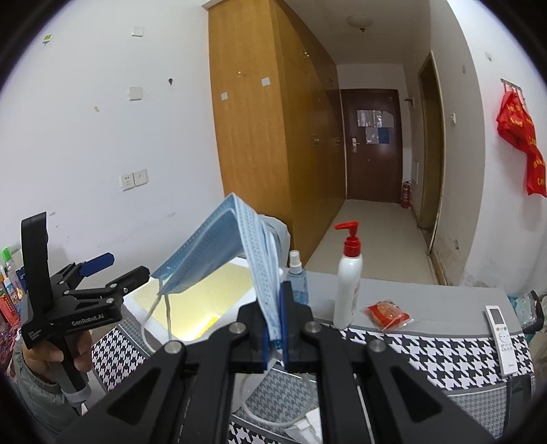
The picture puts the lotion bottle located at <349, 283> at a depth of 30.5 cm.
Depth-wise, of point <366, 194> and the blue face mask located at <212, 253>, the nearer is the blue face mask located at <212, 253>.
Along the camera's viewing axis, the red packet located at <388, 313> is 33.1 cm out.
